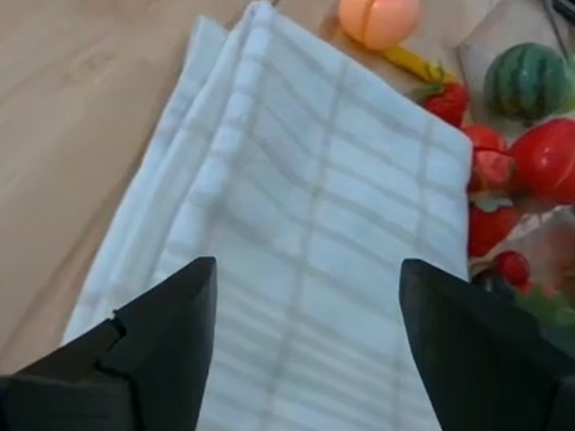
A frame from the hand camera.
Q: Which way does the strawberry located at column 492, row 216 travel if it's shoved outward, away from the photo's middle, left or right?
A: Right.
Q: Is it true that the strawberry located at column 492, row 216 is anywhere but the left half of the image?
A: Yes.
